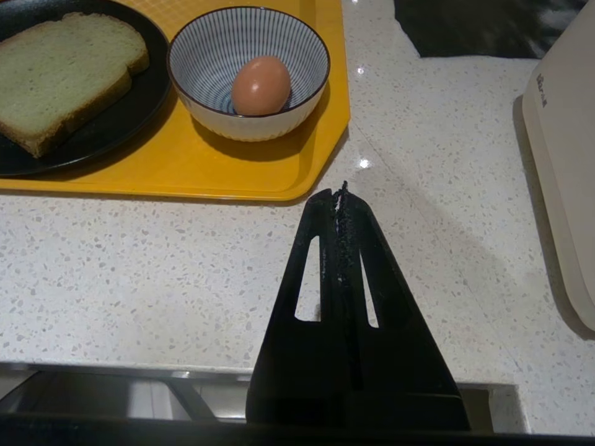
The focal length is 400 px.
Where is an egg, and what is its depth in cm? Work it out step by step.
Location: (260, 87)
Edge pixels: (232, 85), (290, 85)
Size in pixels = 290 - 232 = 58 px
Physical size: about 4.3 cm
Distance = focal length * physical size / size in pixels = 400 * 4.3 / 58 = 29.7 cm
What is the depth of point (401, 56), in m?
0.386
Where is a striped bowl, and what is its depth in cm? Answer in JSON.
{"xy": [235, 34], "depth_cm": 31.6}
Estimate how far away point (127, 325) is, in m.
0.250
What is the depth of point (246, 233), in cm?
28.5
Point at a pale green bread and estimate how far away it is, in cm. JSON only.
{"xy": [48, 78], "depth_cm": 30.4}
